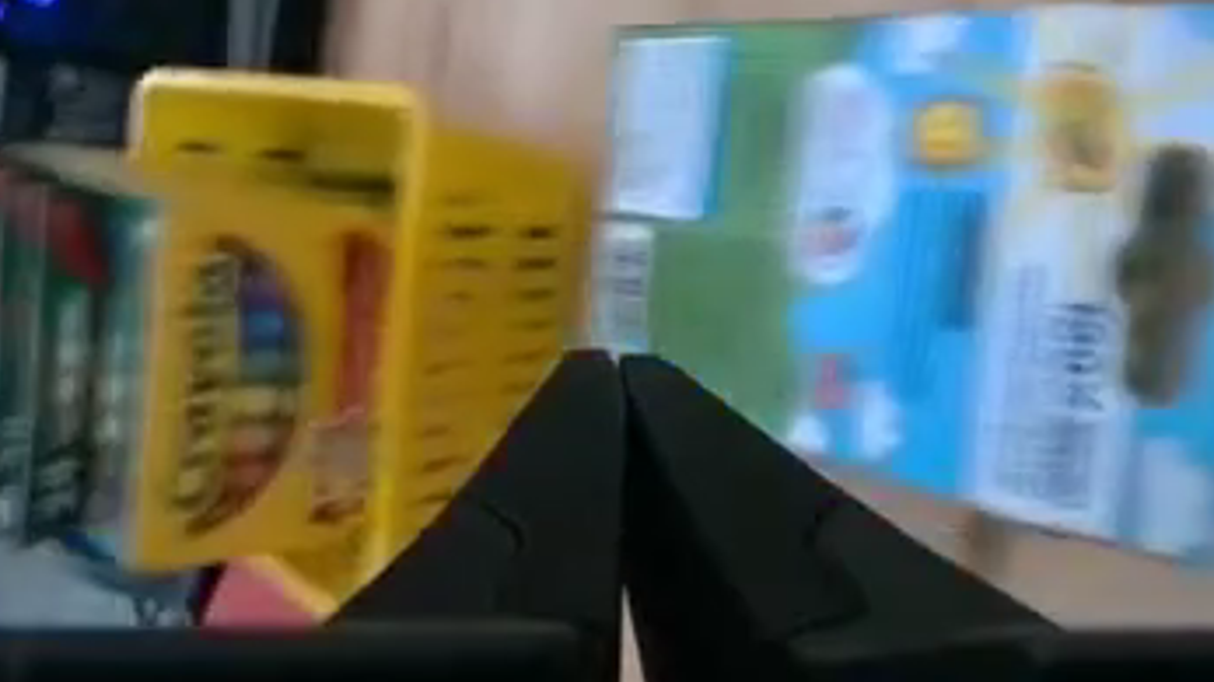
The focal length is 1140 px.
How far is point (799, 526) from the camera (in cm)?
7.0
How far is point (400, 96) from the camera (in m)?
0.23
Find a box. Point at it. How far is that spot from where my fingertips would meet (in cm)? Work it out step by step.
Where the fingertips would meet: at (621, 414), depth ≈ 11.0 cm
Box: at (932, 243), depth ≈ 16.7 cm
Ahead = object depth - fingertip depth = 16.7 - 11.0 = 5.7 cm
Right of the fingertips ≈ 5.1 cm
Down from the fingertips ≈ -1.5 cm
Total distance = √(ahead² + right² + down²) = √(5.7² + 5.1² + (-1.5)²) = 7.8 cm
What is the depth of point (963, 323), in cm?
16.3
